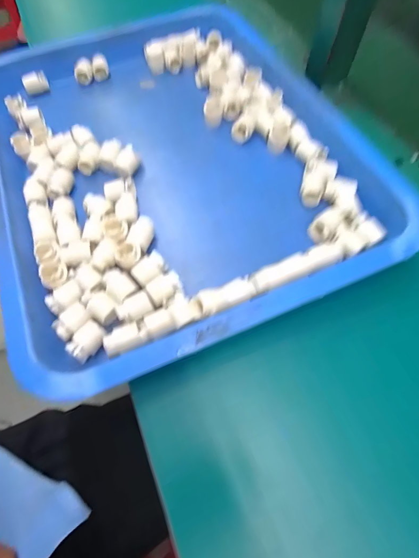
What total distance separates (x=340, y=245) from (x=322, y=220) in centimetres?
2.7

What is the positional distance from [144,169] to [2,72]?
235 mm

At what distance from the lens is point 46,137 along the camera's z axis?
13.53 inches

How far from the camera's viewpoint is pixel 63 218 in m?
0.298

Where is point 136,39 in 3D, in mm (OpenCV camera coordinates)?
(-99, -323, 430)

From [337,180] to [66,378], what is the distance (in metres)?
0.284

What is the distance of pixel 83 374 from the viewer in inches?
8.69

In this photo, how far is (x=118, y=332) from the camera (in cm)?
25.0

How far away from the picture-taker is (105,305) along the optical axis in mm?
259

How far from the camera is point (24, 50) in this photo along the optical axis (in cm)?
39.7

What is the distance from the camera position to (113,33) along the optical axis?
41.6 centimetres

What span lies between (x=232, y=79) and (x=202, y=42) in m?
0.110

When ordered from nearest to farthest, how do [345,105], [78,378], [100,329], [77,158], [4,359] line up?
[78,378]
[100,329]
[77,158]
[345,105]
[4,359]

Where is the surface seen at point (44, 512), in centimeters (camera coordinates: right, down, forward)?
(-15.9, 22.5, 32.3)

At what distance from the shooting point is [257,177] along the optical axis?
1.099 ft

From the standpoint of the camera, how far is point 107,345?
245 mm

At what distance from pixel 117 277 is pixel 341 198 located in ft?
0.690

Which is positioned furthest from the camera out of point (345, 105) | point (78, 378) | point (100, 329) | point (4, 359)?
point (4, 359)

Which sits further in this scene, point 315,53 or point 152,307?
point 315,53

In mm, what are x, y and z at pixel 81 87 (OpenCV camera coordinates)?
(-168, -250, 418)

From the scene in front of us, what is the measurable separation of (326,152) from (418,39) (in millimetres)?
360

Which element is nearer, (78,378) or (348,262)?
(78,378)
